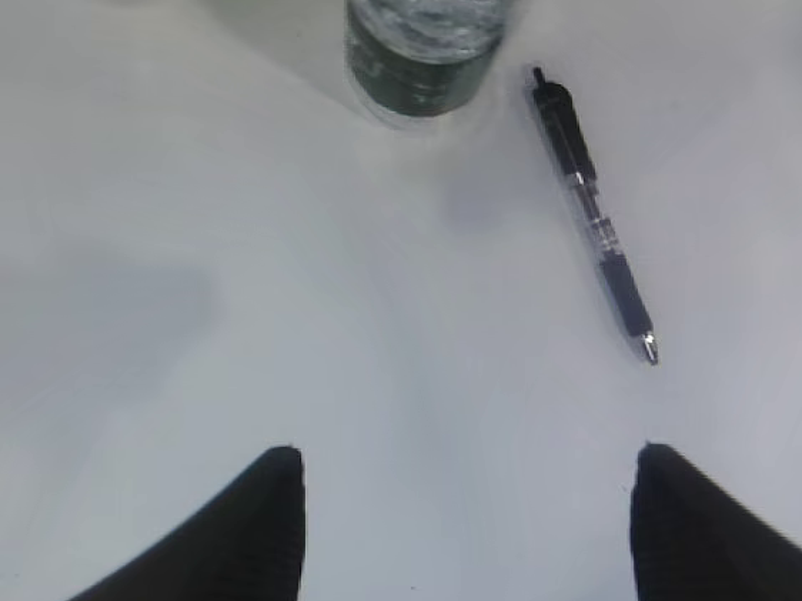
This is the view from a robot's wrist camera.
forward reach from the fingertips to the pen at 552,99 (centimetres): 22.6
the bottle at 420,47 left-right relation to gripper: left
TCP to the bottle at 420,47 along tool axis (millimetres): 135
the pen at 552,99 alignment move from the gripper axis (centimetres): 3.9 to the right, 4.8 up
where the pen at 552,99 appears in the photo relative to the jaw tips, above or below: above
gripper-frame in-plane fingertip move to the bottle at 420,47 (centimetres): 1.5 to the left, 7.0 up
